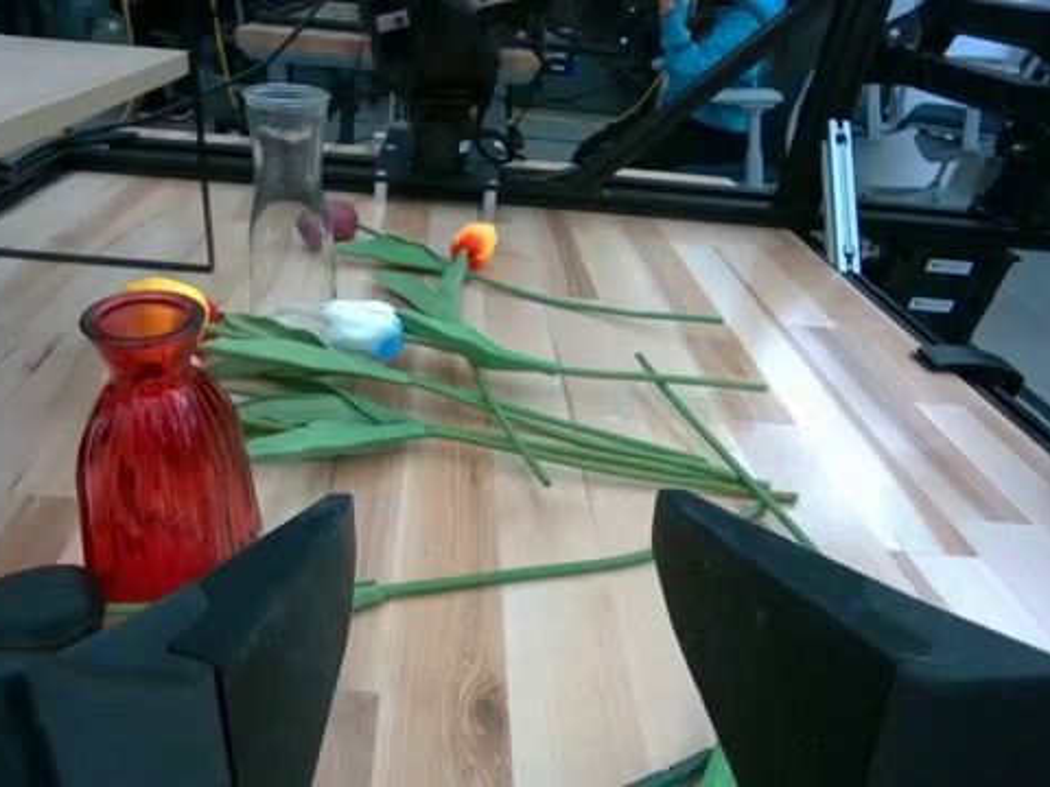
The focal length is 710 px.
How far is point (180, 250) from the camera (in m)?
0.55
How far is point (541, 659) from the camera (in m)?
0.26
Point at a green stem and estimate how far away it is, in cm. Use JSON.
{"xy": [707, 436], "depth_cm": 38.1}
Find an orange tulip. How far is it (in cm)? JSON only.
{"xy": [477, 239], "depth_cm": 54.4}
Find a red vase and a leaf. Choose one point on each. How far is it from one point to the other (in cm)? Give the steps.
Red vase: pixel (167, 499), depth: about 23.3 cm
Leaf: pixel (453, 337), depth: about 39.3 cm
Offset in the image plane: about 11.7 cm
Depth offset = 39.3 - 23.3 = 16.0 cm
Straight-line distance = sqrt(offset in the image plane^2 + depth offset^2) = sqrt(11.7^2 + 16.0^2) = 19.8 cm
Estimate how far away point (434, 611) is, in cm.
27.2
